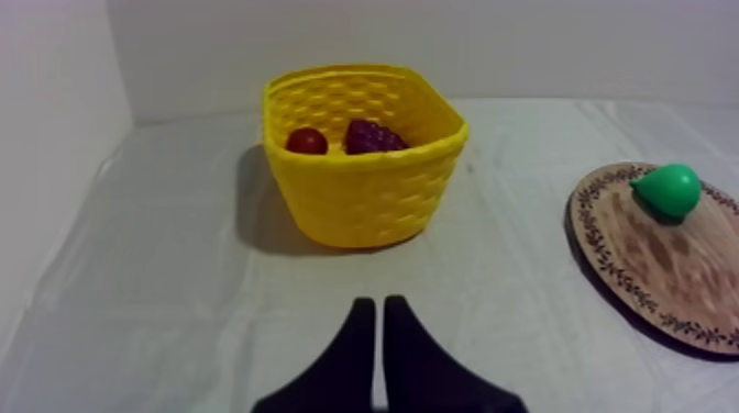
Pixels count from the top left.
Query: width of the basket?
a: 16.5 centimeters
b: 24.4 centimeters
c: 11.1 centimeters
Result: a
Query: If you measured from the camera, would the basket or the pear be closer?
a: the pear
b: the basket
Result: b
Query: What is the distance between the basket at (362, 188) and the pear at (668, 189), measured point to point?
a: 63.8 centimeters
b: 35.2 centimeters
c: 19.4 centimeters
d: 10.7 centimeters
Result: b
